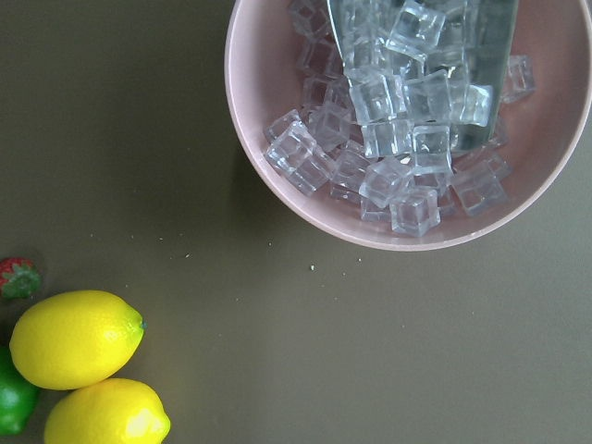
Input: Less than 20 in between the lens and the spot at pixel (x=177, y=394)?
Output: Yes.
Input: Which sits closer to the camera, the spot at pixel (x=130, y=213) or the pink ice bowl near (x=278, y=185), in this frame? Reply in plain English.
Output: Out of the spot at pixel (x=130, y=213) and the pink ice bowl near (x=278, y=185), closest to the camera is the pink ice bowl near (x=278, y=185).
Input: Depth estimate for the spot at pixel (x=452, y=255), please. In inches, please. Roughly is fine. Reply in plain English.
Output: From the look of it, the spot at pixel (x=452, y=255) is 13 in from the camera.
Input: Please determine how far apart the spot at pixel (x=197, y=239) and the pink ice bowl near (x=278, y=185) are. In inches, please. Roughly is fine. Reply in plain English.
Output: Measured in 3D, the distance from the spot at pixel (x=197, y=239) to the pink ice bowl near (x=278, y=185) is 5 in.
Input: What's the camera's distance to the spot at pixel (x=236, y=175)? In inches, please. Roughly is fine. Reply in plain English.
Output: From the lens, the spot at pixel (x=236, y=175) is about 13 in away.
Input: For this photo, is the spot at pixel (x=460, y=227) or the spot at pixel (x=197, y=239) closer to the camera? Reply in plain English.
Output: In this photo, of the spot at pixel (x=460, y=227) and the spot at pixel (x=197, y=239), the one closer to the camera is the spot at pixel (x=460, y=227).
